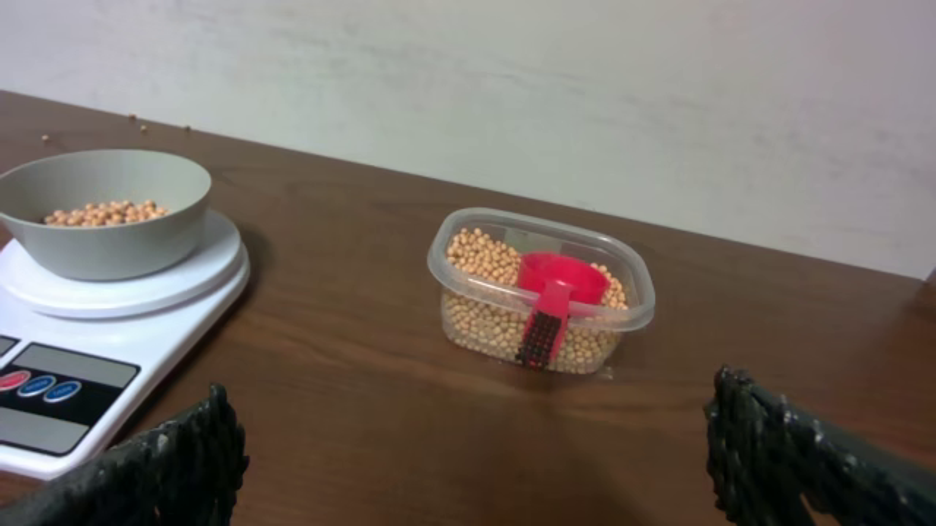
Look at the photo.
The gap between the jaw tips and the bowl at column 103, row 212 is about 35.2 centimetres.
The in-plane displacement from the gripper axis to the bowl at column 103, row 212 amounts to 25.5 centimetres left and 3.5 centimetres down.
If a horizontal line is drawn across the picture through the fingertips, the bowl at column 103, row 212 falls above it.
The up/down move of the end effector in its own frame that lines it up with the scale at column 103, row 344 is 8.8 centimetres down.
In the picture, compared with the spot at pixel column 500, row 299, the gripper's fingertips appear lower.
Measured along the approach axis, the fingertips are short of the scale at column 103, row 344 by 15.7 centimetres.
